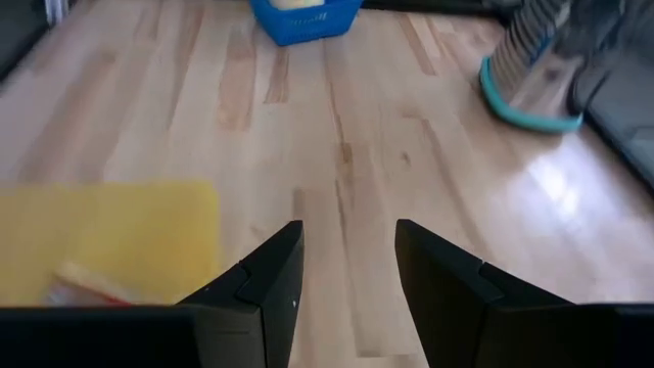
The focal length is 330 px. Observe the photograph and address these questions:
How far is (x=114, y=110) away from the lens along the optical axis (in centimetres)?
36.7

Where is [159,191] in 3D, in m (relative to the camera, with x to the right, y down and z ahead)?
(-0.153, 0.010, 0.309)

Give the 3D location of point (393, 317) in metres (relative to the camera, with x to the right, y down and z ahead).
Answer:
(0.055, 0.107, 0.262)

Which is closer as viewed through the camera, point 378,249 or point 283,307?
point 283,307

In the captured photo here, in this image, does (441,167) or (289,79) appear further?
(289,79)

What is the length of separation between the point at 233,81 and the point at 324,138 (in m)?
0.148

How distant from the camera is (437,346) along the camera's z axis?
78 millimetres

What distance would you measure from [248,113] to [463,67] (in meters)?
0.342

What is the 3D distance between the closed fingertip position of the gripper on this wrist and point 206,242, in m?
0.207

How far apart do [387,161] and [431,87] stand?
16.9 centimetres

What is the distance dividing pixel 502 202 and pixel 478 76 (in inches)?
9.57

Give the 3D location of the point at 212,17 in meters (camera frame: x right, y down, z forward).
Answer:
(-0.175, -0.255, 0.516)

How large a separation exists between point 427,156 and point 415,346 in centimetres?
20.6

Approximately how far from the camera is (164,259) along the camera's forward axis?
0.267 metres

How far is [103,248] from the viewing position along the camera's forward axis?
0.267m

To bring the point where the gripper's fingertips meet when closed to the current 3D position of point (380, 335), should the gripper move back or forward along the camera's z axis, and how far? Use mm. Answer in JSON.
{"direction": "forward", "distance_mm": 143}

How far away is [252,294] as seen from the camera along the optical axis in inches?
2.38

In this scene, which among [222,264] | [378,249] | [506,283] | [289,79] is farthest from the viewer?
[289,79]

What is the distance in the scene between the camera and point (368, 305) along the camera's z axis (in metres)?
0.266

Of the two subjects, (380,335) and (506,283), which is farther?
(380,335)

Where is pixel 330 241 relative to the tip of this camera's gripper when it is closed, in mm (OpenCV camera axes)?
(-5, 35, 189)

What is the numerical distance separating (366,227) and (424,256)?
0.231m

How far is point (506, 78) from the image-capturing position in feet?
1.394

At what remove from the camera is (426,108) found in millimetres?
436

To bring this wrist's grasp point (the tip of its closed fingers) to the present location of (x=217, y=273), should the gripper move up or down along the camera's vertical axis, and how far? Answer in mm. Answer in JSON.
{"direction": "down", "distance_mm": 55}

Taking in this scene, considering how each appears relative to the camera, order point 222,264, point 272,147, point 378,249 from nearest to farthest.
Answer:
1. point 222,264
2. point 378,249
3. point 272,147

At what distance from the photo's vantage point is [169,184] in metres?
0.315
